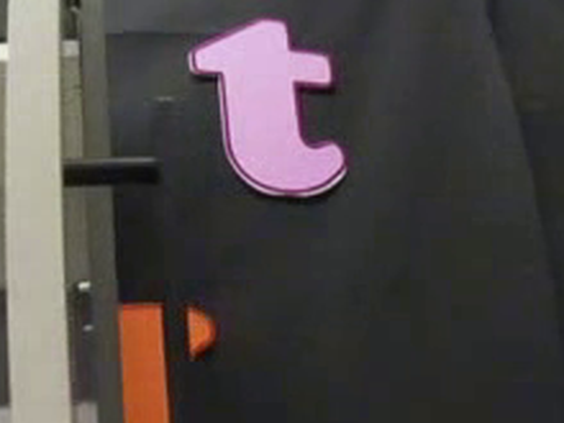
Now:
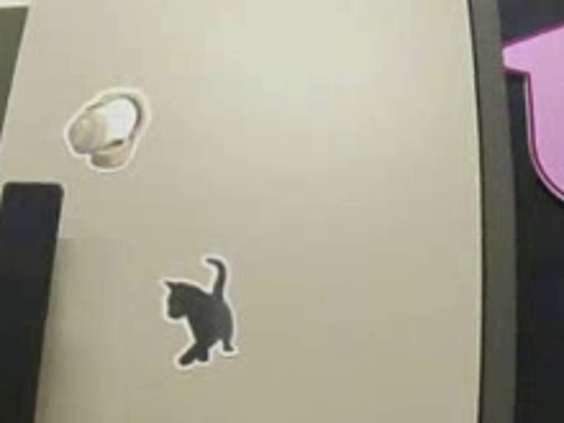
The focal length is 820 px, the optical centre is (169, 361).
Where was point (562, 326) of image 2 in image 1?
[273, 313]
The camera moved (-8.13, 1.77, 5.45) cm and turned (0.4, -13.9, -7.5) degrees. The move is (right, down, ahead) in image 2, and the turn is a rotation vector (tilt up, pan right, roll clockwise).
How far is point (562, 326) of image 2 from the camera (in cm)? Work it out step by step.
In image 1: (273, 313)
Lens distortion: too large to triangulate
Depth ≈ 80.9 cm
